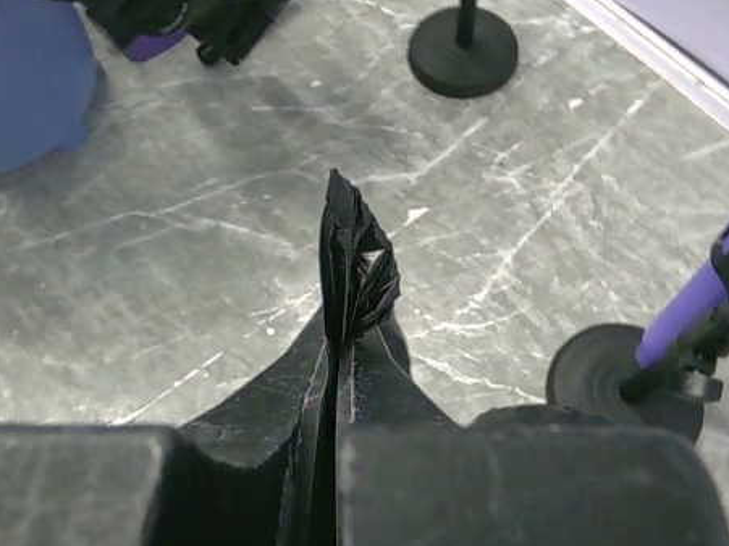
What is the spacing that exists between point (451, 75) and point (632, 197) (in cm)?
20.4

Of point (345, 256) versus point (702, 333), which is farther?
point (702, 333)

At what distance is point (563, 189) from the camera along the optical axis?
1.862 ft

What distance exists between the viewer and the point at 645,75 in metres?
0.614

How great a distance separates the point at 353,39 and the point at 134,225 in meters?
0.289

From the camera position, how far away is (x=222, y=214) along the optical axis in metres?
0.575

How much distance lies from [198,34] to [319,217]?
182 millimetres

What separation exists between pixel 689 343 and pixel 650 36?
16.24 inches

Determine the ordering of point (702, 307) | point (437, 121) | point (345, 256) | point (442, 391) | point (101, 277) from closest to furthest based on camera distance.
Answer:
point (345, 256), point (702, 307), point (442, 391), point (101, 277), point (437, 121)

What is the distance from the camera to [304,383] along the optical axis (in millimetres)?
96

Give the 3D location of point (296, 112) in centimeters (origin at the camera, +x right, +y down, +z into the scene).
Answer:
(-6.7, -15.8, 61.6)

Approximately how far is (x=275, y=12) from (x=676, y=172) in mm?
381

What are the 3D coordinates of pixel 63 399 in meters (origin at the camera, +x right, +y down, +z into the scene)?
(-0.242, 0.102, 0.515)

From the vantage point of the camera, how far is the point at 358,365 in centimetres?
10.3

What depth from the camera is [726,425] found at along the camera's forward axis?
482 mm

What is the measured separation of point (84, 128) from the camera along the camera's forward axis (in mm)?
608

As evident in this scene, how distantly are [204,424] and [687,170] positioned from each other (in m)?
0.592

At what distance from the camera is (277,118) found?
0.613 metres

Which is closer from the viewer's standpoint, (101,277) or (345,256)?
(345,256)

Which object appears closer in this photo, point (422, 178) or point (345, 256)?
point (345, 256)

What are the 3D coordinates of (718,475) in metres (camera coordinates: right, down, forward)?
(0.260, 0.148, 0.469)

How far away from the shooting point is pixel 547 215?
1.832 ft

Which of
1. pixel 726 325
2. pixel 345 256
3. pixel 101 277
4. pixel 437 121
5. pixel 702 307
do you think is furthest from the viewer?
pixel 437 121
